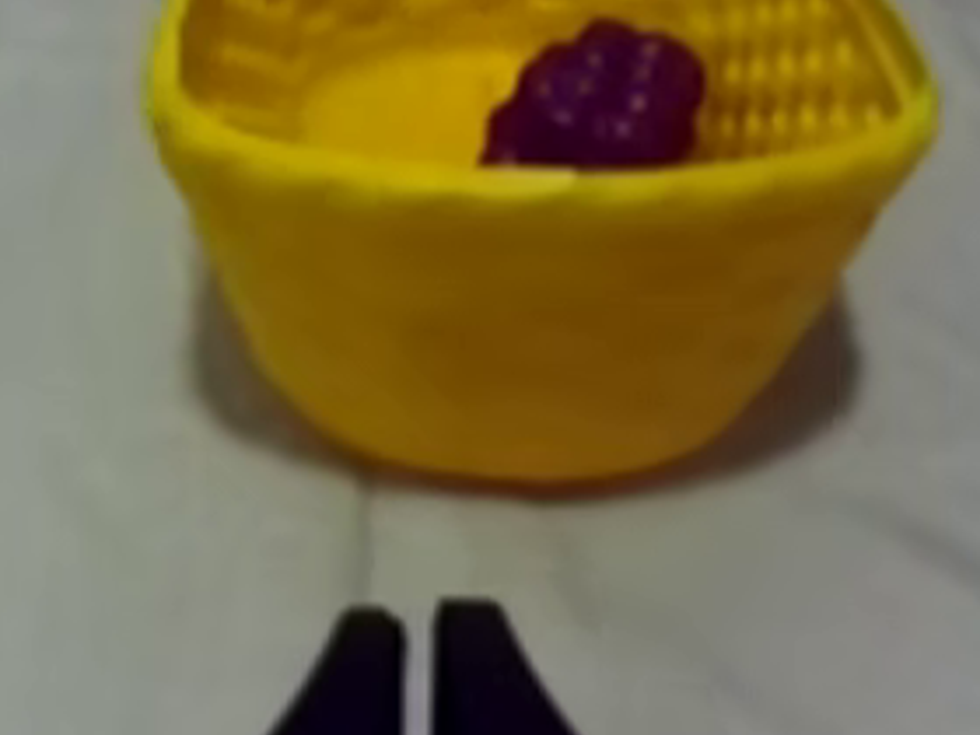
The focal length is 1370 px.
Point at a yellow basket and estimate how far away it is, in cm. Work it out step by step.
Pixel: (519, 320)
Edges: (153, 84), (899, 178)
Apparent size = √((899 − 153)² + (178 − 84)²) = 752 px
Physical size ≈ 16.0 cm
Distance from the camera = focal length × physical size ÷ apparent size = 1370 × 16.0 ÷ 752 = 29.1 cm
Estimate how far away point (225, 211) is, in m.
0.283
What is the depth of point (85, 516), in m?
0.331
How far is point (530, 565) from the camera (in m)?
0.326
